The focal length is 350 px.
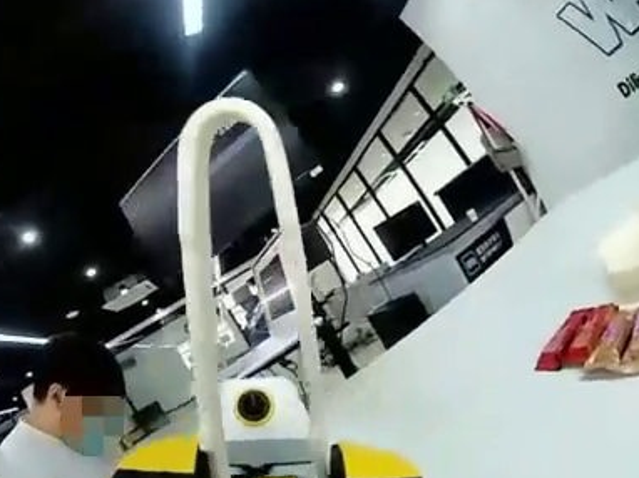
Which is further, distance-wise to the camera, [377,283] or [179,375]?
[179,375]

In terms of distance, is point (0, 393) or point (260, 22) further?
point (0, 393)

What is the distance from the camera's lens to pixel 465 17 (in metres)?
2.64

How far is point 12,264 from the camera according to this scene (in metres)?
2.74

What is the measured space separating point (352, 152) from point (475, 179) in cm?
252.5

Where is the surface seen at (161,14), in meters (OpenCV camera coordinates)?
(-0.988, -1.592, 1.878)

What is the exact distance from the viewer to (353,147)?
5464 millimetres

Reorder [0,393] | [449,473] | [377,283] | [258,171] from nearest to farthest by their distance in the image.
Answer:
[449,473], [258,171], [377,283], [0,393]

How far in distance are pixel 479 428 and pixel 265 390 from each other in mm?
211

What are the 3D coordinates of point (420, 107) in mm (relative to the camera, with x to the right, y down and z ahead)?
(1360, -1726, 4276)

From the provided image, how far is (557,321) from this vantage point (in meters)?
0.36

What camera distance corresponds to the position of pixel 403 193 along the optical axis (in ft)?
16.71

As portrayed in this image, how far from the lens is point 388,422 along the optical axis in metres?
0.40

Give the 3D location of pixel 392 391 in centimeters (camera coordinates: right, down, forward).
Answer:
(11.6, 22.6, 48.8)

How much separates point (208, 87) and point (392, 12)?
2.09 metres

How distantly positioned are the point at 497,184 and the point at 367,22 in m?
2.06

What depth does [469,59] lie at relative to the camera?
9.349 feet

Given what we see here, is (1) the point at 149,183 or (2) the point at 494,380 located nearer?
(2) the point at 494,380

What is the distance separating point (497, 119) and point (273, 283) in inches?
116.31

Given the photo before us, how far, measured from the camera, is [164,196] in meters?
0.98

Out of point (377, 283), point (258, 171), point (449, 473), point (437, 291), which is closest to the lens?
point (449, 473)

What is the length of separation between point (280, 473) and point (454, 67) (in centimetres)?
365.6

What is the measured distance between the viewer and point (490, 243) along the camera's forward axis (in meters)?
2.28
